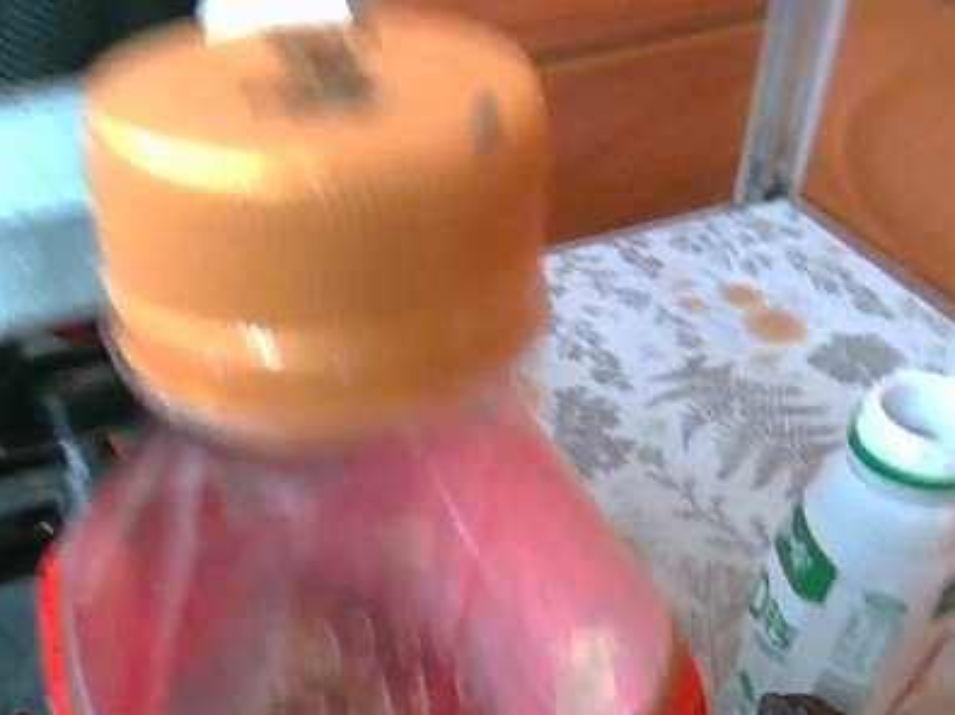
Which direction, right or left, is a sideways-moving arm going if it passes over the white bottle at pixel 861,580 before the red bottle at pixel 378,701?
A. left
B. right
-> A
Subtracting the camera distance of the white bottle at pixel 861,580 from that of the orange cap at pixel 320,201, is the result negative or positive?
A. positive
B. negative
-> B
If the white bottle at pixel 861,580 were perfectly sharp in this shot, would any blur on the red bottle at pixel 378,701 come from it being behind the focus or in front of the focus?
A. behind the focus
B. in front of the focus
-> B
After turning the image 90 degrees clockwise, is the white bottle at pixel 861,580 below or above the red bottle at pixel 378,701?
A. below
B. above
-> A
